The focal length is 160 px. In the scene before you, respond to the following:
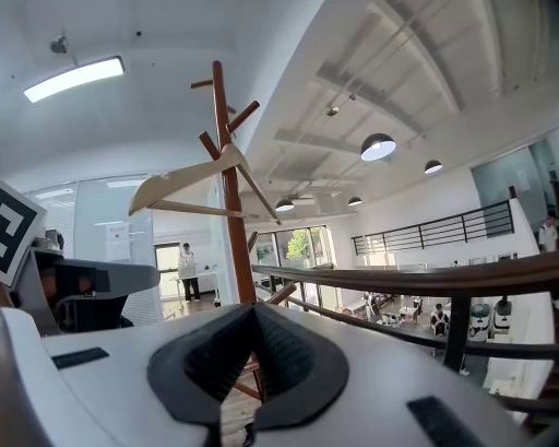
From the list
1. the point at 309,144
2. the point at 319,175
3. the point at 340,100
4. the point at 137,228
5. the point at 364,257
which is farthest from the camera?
the point at 364,257

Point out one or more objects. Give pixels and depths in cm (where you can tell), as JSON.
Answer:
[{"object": "pole", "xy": [229, 185], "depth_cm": 31.7}, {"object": "hanger", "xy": [195, 178]}]

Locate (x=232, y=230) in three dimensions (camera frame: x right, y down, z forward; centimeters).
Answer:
(-9.1, 1.3, 30.6)

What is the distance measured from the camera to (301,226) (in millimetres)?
6792

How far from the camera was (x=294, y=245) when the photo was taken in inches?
261.26

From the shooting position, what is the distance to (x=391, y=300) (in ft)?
18.20

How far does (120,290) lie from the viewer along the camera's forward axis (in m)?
0.10

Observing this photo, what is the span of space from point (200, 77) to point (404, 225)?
691.2cm

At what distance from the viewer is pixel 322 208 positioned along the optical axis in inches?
205.93

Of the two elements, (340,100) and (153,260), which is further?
(340,100)

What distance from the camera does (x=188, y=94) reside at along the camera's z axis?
6.160ft

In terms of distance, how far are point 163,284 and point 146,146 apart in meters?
4.27

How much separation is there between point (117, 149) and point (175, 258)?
3.91 metres

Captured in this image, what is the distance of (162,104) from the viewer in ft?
6.00

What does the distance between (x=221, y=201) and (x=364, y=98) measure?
3406 millimetres

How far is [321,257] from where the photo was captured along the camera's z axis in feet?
23.20

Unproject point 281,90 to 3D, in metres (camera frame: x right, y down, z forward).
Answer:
(0.039, -0.926, 0.971)

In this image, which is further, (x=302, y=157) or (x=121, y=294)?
(x=302, y=157)
